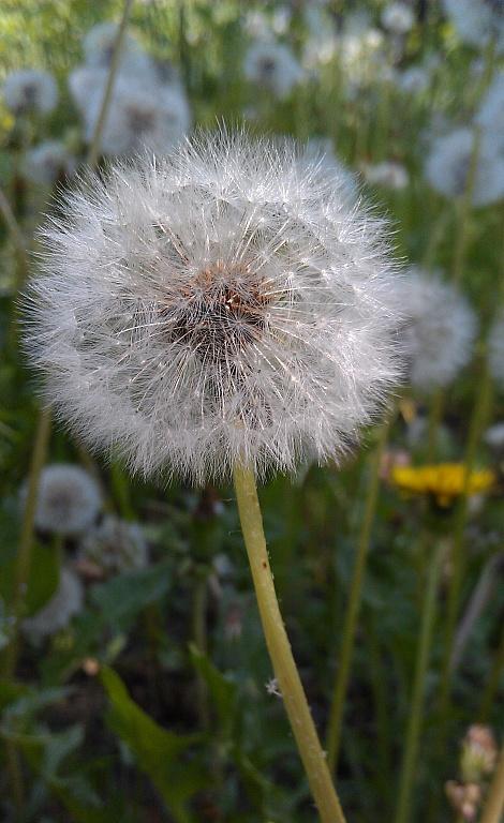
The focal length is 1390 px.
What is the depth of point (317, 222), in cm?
34.4
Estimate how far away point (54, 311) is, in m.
0.34
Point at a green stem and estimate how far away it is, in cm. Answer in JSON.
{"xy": [353, 607], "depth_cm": 44.8}
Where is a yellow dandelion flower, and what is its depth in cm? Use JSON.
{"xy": [442, 480], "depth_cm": 52.9}
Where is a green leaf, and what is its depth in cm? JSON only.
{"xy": [156, 749], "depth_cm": 40.8}
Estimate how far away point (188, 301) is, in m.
0.33
